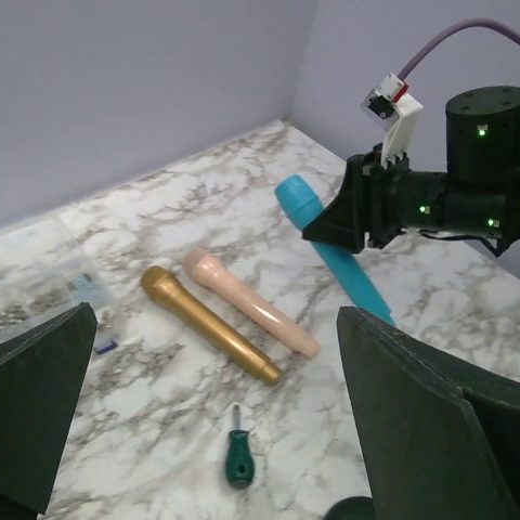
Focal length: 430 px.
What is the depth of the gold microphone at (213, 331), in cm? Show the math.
Physical size: about 23.1 cm
Opposite edges: (145, 271), (273, 384)
Apparent size = sqrt((273 - 145)^2 + (384 - 271)^2) = 171 px
Distance from the camera = focal length * physical size / apparent size = 430 * 23.1 / 171 = 58.1 cm
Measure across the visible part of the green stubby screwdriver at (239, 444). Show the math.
Physical size: about 9.2 cm
Opposite edges: (239, 411), (239, 489)
Apparent size = 489 - 411 = 78 px
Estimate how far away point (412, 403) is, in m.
0.089
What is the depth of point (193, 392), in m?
0.534
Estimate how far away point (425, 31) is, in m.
0.730
